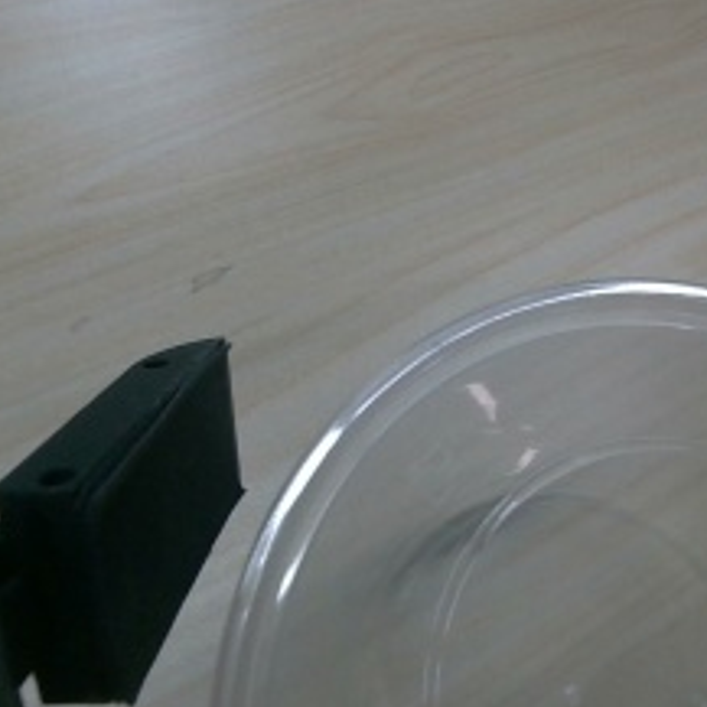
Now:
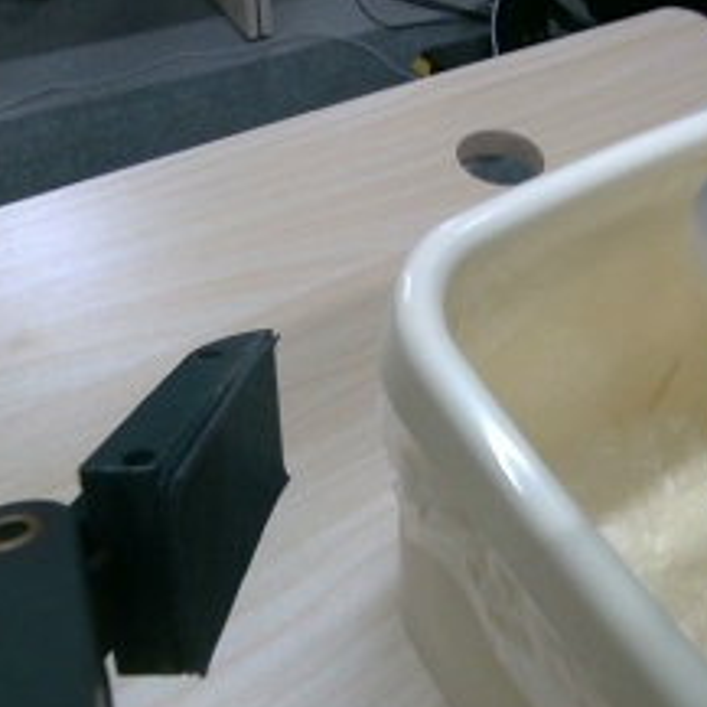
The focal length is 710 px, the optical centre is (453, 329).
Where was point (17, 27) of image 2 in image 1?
out of view
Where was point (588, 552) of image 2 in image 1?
moved
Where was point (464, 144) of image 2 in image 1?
out of view
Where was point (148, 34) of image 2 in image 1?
out of view
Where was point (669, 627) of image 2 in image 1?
moved
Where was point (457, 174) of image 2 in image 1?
out of view
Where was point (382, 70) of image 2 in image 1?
out of view
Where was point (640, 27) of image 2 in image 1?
out of view
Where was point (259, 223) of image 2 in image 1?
out of view
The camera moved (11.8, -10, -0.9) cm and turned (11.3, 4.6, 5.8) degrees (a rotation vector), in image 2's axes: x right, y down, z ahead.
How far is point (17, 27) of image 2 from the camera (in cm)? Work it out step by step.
In image 1: out of view, so can't triangulate
Depth by eye ≈ 158.1 cm
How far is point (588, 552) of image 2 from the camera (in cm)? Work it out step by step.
In image 1: it moved, so can't triangulate
Depth by eye ≈ 9.9 cm
